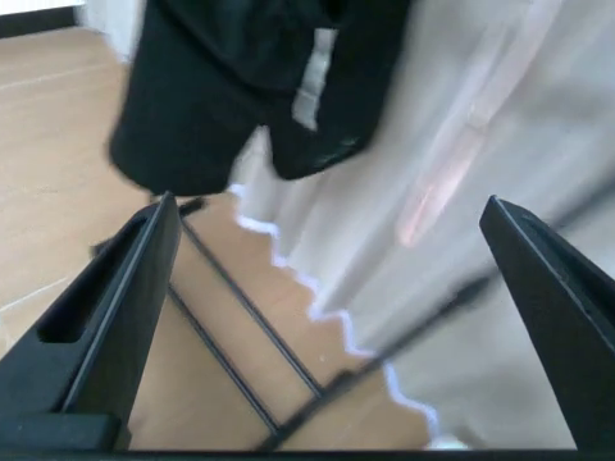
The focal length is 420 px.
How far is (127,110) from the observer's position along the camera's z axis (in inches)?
25.90

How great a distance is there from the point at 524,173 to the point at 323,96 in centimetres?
39.0

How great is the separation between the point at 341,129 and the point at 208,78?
0.709 feet

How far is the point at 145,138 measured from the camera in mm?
682

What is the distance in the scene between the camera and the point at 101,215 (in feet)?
4.431

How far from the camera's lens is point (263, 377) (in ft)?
3.987

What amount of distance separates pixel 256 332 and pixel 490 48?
0.984 m

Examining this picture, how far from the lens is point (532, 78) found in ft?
2.122

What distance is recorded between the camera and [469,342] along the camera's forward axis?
40.56 inches

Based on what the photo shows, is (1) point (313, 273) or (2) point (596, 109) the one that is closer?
(2) point (596, 109)

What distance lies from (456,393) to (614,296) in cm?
116.4

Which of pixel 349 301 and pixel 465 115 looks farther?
pixel 349 301

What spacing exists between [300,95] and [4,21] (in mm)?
1630

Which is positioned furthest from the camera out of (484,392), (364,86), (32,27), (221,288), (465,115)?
(32,27)

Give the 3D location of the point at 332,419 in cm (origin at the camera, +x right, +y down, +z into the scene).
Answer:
(7.4, 55.5, 120.9)

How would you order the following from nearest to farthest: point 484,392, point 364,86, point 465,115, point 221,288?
point 364,86
point 465,115
point 484,392
point 221,288

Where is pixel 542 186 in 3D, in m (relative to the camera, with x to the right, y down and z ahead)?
(0.402, -0.075, 0.709)

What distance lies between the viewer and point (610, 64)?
21.93 inches

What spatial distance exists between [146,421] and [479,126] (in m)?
1.051

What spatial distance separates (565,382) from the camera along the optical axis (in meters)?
0.131

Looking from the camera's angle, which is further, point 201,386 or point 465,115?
point 201,386

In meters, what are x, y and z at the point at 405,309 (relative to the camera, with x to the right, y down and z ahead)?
(0.271, 0.218, 1.146)

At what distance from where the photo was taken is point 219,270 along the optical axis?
1359 mm
